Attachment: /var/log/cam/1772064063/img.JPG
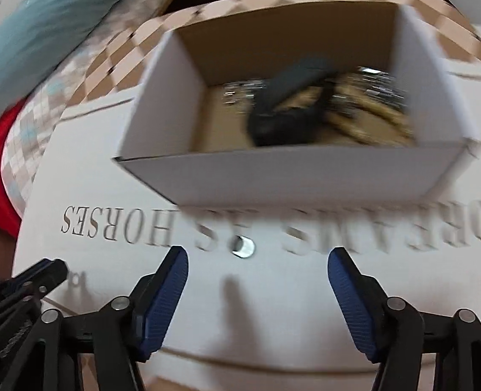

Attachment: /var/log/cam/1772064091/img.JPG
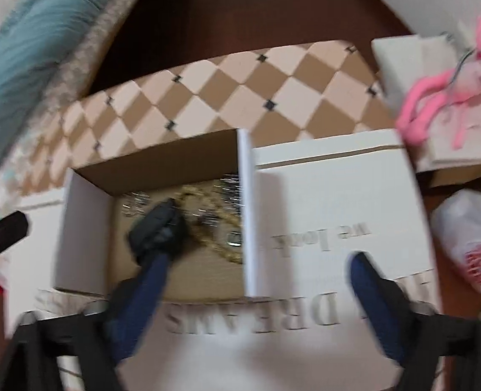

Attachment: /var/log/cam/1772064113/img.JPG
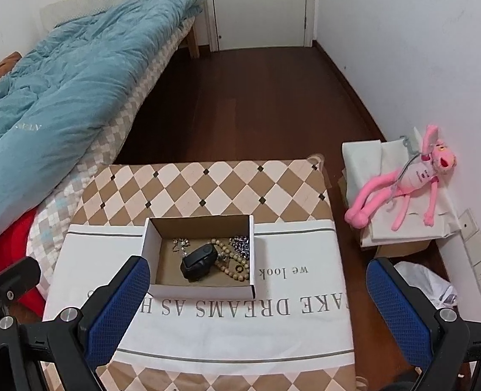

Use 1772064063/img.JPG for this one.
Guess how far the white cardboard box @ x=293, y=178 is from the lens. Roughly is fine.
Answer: 0.13 m
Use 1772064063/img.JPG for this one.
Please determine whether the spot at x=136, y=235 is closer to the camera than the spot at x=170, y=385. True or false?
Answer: false
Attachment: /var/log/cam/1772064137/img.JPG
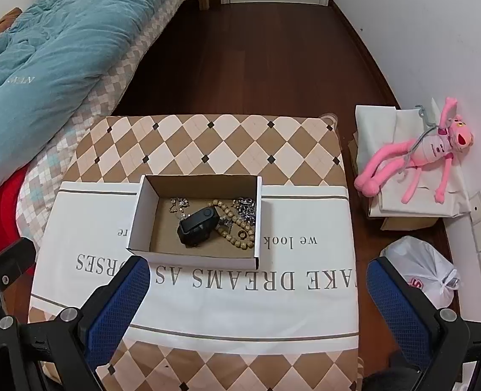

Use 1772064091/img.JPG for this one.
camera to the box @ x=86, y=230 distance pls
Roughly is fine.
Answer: 0.23 m
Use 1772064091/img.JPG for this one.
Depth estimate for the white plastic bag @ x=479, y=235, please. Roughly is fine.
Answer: 0.40 m
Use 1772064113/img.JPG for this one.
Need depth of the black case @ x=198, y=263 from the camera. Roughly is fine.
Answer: 0.40 m
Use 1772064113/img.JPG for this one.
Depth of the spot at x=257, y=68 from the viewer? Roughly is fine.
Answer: 1.81 m
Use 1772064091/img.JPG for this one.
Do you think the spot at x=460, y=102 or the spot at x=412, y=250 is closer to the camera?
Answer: the spot at x=412, y=250
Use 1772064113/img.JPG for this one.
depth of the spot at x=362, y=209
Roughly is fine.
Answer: 0.72 m
